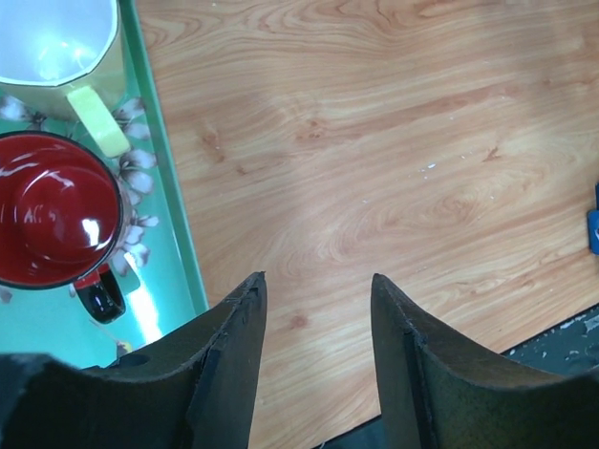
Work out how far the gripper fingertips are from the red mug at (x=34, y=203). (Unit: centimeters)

19.9

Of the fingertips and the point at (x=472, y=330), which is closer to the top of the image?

the fingertips

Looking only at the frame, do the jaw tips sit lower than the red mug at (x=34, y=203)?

yes

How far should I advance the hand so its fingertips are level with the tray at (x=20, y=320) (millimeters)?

57

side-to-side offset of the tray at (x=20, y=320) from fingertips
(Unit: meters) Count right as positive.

-0.219

